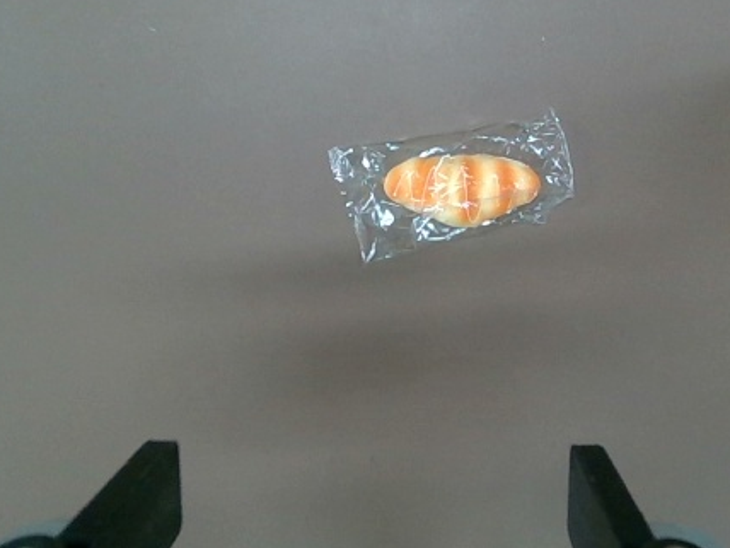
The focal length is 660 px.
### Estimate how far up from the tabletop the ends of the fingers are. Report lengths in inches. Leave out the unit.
16.6

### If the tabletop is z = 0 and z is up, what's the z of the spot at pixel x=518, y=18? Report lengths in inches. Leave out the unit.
0.0

